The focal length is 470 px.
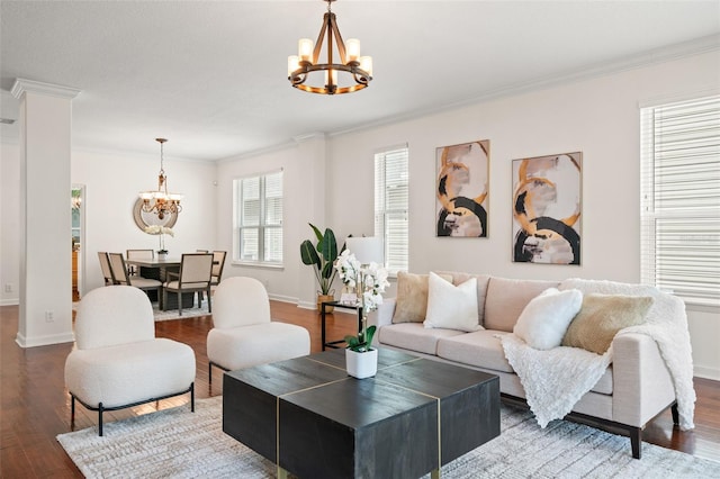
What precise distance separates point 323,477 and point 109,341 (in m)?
2.02

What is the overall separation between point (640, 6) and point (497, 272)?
288 cm

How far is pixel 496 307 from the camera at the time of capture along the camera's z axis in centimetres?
393

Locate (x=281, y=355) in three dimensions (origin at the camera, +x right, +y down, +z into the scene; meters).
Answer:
(-0.62, 0.92, 3.72)

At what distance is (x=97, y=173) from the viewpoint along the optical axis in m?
8.92

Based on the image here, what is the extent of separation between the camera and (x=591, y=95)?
15.2ft

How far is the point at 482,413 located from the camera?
95.3 inches

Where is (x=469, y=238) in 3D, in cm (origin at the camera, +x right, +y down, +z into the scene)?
(131, -1, 563)

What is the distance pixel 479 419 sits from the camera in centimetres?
240

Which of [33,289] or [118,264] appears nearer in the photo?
[33,289]

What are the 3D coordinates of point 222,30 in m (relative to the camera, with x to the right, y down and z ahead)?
(-1.11, -1.68, 3.79)

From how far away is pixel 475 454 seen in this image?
8.47ft

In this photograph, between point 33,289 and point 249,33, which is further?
point 33,289

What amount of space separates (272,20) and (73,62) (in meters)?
2.24

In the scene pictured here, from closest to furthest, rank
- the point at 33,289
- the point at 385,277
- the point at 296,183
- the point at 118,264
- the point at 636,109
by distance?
the point at 385,277 < the point at 636,109 < the point at 33,289 < the point at 118,264 < the point at 296,183

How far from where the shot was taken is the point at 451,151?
5824mm

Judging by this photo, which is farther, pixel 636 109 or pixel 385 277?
pixel 636 109

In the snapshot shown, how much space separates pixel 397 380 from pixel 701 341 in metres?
3.05

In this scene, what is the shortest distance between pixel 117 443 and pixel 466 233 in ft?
13.6

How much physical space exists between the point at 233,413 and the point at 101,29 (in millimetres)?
3240

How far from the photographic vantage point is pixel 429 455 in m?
2.11

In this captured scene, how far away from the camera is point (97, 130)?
746cm

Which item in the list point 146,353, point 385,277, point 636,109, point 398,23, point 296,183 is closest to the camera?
point 385,277
